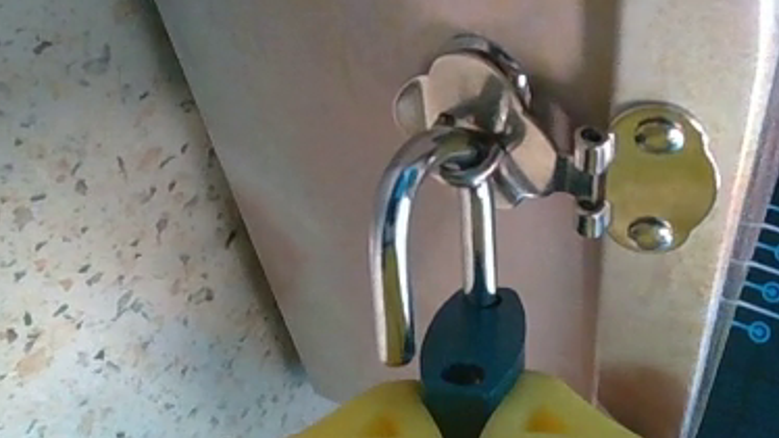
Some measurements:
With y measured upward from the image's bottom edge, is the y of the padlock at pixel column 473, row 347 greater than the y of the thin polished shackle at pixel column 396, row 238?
no
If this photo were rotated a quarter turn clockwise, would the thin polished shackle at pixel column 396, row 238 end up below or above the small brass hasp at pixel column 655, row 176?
above
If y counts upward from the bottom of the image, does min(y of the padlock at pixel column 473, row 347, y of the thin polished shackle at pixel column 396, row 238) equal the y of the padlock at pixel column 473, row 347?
yes
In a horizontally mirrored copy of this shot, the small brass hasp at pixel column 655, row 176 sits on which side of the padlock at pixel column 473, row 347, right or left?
left
